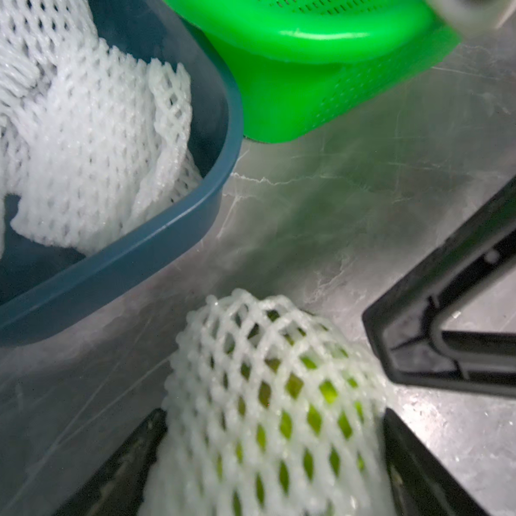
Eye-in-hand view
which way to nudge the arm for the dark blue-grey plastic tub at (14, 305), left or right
Left
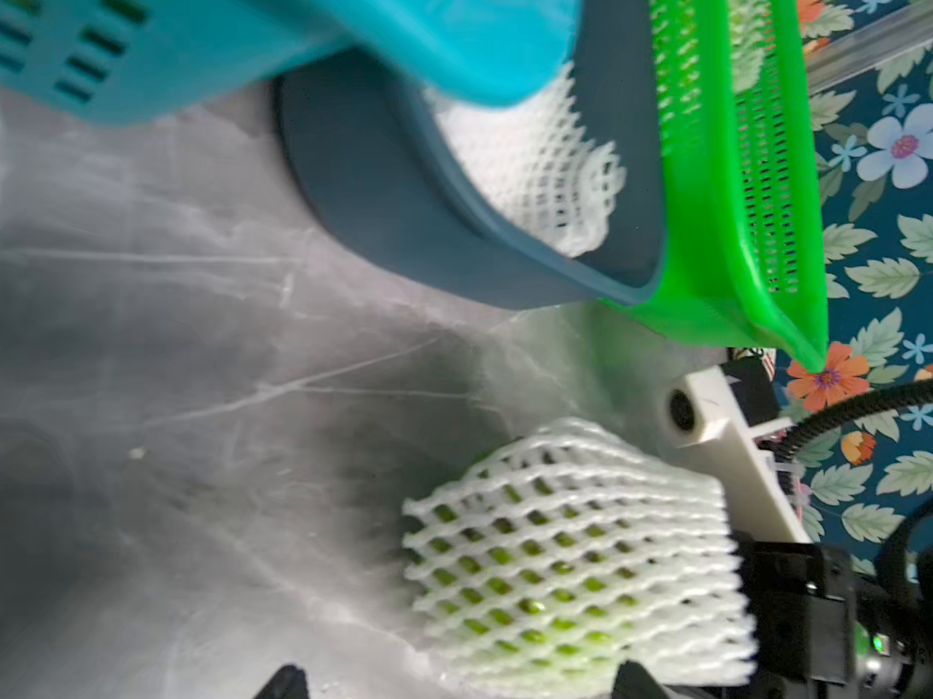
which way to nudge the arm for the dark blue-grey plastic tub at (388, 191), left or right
Left
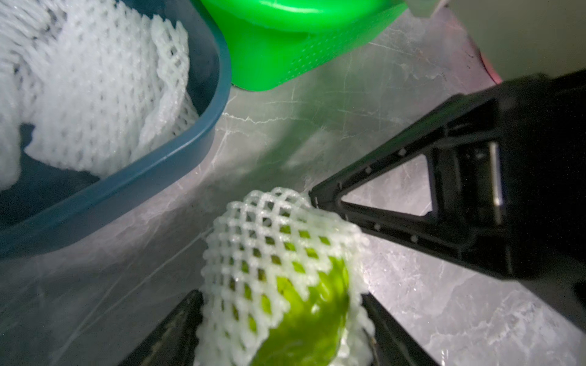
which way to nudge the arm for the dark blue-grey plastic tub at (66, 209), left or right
Left
